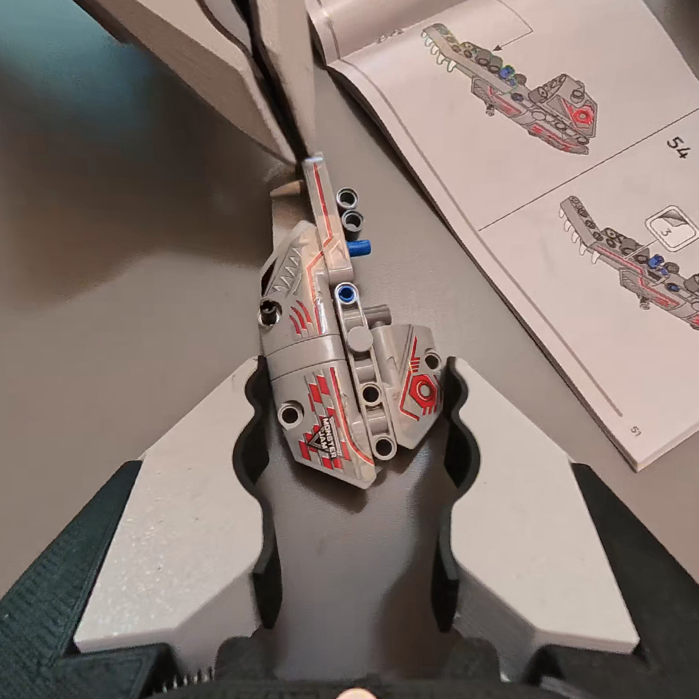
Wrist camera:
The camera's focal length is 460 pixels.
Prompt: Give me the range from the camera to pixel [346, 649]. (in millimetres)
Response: Roughly 123 mm from the viewpoint.

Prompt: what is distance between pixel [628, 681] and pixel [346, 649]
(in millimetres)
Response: Roughly 92 mm.

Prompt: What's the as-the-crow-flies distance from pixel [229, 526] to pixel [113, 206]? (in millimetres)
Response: They're about 151 mm apart.

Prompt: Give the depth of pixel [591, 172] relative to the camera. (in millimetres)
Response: Close to 185 mm.

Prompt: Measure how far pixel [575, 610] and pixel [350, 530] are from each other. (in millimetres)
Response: roughly 84 mm

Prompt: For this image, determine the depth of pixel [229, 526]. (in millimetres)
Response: It's roughly 74 mm from the lens.

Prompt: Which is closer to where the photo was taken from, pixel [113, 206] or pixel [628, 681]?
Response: It's pixel [628, 681].

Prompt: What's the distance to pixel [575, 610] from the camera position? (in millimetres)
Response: That's 60 mm.

